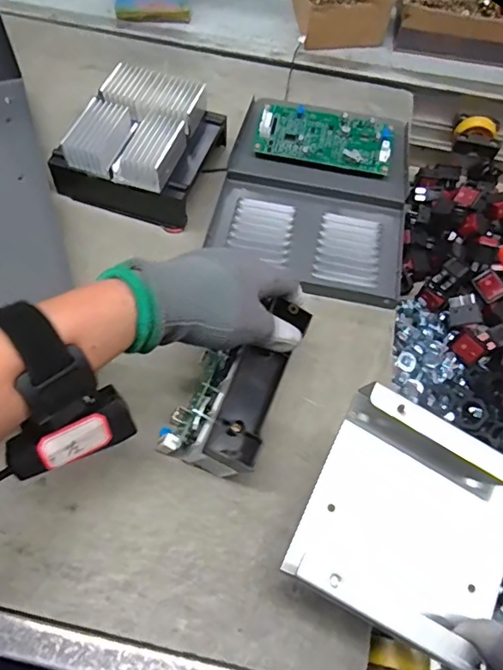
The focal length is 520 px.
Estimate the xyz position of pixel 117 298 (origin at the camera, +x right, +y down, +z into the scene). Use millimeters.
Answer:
(-72, -20, 277)

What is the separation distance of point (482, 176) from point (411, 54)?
0.179 metres

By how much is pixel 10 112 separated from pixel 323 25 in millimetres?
367

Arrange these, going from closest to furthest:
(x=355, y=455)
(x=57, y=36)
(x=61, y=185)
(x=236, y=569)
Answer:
(x=355, y=455) < (x=236, y=569) < (x=61, y=185) < (x=57, y=36)

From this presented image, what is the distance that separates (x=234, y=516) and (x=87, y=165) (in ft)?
1.059

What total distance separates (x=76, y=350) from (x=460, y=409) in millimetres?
353

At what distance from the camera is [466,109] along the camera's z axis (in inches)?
24.16

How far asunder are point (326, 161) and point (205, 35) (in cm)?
27.0

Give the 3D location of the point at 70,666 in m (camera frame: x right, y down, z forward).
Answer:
(-0.109, 0.199, 0.322)

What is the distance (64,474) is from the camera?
38.1cm

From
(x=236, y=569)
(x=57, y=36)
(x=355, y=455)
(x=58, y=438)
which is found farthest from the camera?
(x=57, y=36)

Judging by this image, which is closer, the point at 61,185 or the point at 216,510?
the point at 216,510

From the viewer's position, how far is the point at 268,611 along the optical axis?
346mm

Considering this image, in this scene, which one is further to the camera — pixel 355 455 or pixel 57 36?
pixel 57 36

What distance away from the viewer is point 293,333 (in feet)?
1.230

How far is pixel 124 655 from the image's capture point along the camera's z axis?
327 millimetres

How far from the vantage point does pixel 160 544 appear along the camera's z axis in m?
0.362

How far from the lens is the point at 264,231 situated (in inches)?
19.46

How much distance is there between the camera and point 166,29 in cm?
62.7

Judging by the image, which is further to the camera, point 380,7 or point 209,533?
point 380,7

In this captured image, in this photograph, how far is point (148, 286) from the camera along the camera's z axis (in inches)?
11.05

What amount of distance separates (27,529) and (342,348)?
0.273 metres

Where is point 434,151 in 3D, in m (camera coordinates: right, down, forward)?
(0.220, -0.221, 0.613)
